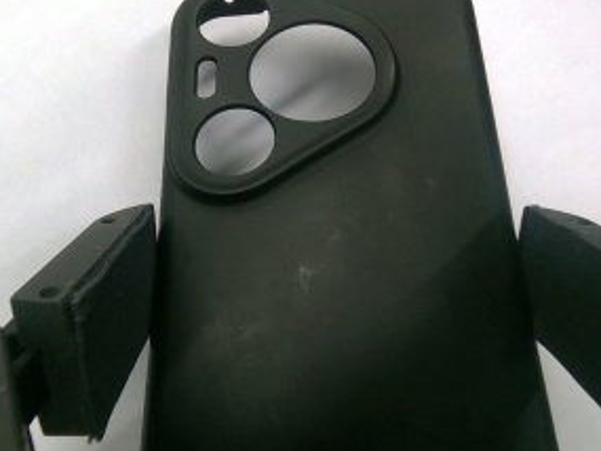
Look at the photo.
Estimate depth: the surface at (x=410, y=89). 10.0 centimetres
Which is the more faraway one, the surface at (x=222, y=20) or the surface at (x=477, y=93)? the surface at (x=222, y=20)
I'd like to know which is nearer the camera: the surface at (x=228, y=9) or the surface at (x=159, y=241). the surface at (x=159, y=241)
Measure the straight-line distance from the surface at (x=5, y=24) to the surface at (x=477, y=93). 13.5 centimetres
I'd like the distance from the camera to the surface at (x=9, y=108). 12.4 centimetres
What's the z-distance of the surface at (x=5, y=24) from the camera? 13.4 centimetres
